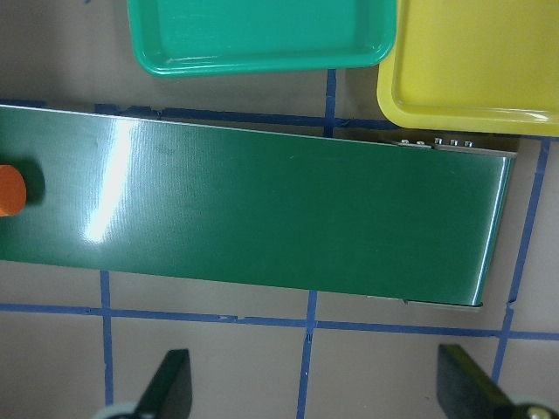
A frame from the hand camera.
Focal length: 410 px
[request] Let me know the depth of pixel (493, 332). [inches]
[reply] about 19.3in
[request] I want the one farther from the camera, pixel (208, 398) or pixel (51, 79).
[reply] pixel (208, 398)
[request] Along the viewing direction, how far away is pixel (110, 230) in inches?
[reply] about 15.3in
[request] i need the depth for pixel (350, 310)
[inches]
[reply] about 19.0in
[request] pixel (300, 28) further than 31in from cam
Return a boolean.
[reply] false
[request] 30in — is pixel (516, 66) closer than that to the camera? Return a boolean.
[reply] true
